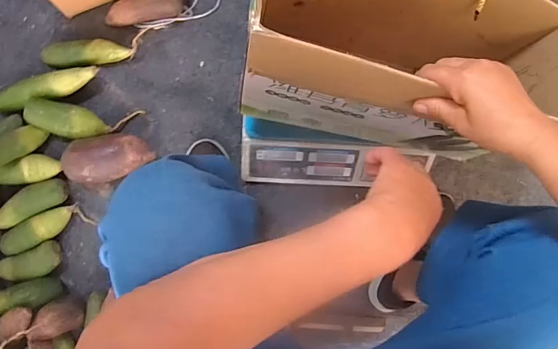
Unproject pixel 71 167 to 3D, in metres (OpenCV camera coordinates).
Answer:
(-0.369, -0.008, 0.676)

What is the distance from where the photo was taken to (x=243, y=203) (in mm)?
351

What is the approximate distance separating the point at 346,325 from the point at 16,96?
76.7cm

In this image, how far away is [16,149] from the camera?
2.224ft

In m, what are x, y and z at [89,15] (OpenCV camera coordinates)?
(-0.389, -0.309, 0.733)

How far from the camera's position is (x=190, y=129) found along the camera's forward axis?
0.737 meters

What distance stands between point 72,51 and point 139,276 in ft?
1.892

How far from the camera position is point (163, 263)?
0.276 m

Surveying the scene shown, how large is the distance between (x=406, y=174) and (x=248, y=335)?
0.174 m

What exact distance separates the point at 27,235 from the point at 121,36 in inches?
16.79

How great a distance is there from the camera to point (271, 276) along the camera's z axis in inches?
10.63

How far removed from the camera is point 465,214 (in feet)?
1.920

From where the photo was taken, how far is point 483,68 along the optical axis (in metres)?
0.302

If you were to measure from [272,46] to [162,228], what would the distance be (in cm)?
16.9

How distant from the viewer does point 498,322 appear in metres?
0.361

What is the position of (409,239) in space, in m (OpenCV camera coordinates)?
(0.094, 0.048, 0.293)

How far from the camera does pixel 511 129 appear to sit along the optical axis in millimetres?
291
